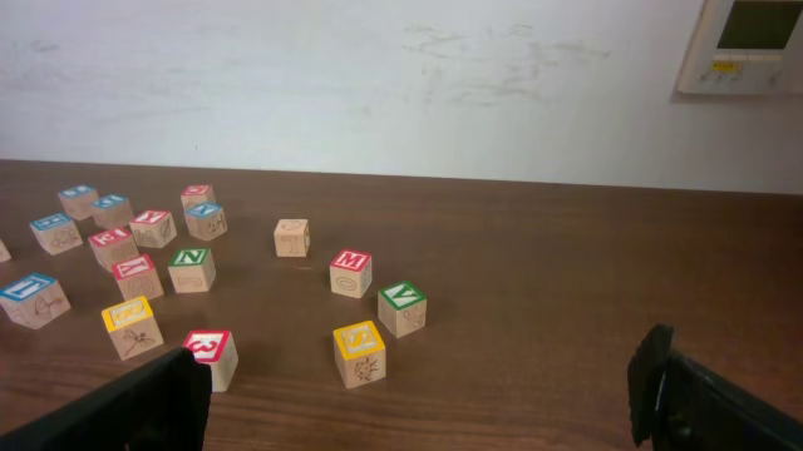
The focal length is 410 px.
Input: Measure the sideways offset of the yellow block located at (358, 338) from the jaws.
A: left: 1.2 inches B: right: 1.2 inches
Output: A
Input: quick check: the cube located at (132, 327) left or right of the tool tip
A: right B: left
Output: B
Input: If the gripper moves 3 inches in the direction it points, is it still short of the yellow block located at (358, 338), or not?
A: No B: Yes
Output: B
